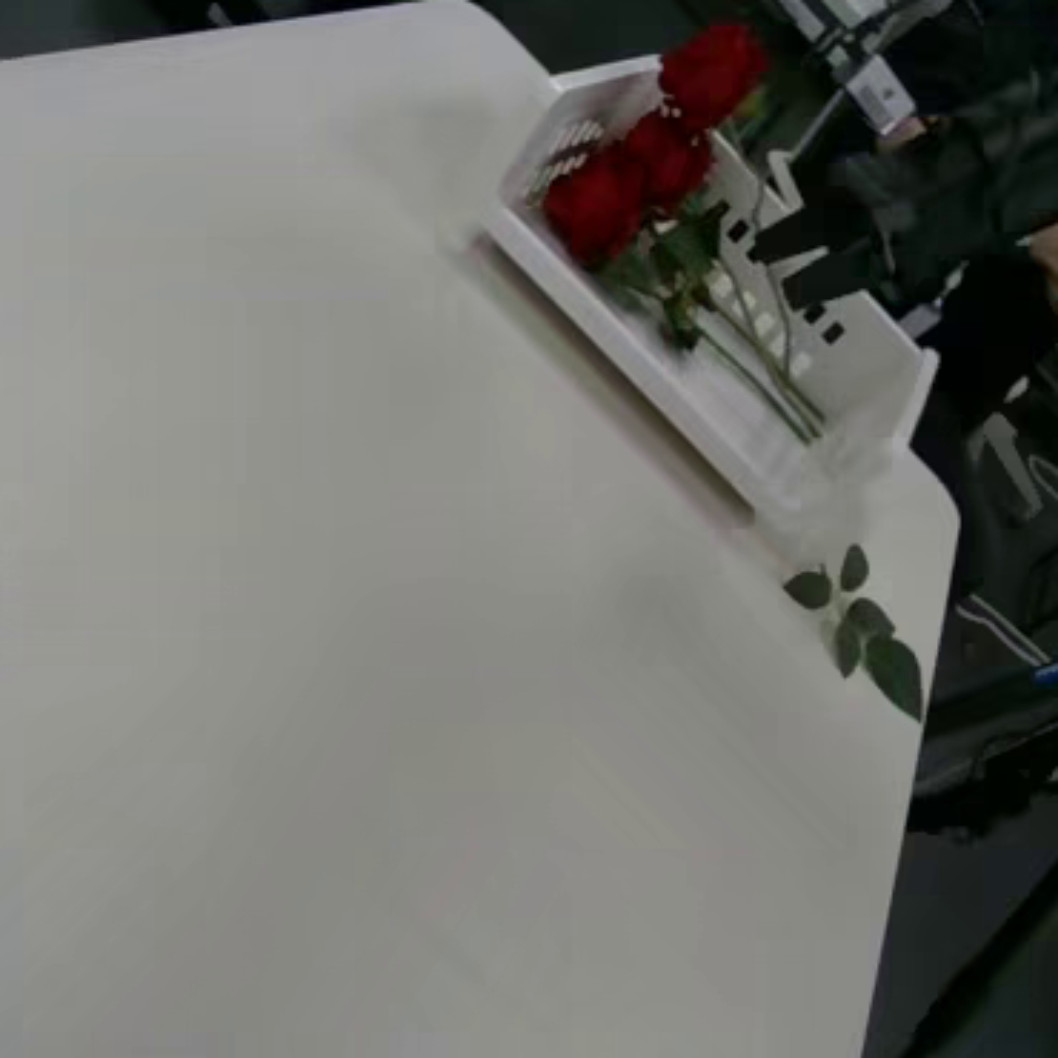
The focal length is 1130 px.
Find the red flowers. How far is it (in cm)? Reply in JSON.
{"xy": [650, 155], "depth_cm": 88.5}
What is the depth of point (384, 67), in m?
0.909
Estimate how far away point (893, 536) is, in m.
1.029
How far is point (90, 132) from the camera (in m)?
0.640
